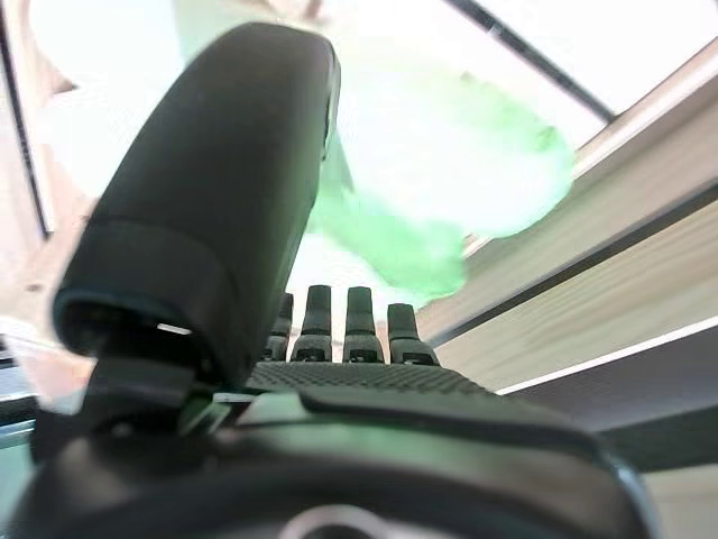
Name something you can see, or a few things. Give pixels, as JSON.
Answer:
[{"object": "pale green cabbage", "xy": [449, 191]}]

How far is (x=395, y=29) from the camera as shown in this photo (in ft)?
0.645

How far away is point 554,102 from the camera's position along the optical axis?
8.71 inches

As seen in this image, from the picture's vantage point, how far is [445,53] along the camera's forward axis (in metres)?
0.201

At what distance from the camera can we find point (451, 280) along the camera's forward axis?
24.5cm

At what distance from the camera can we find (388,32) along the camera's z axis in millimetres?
197
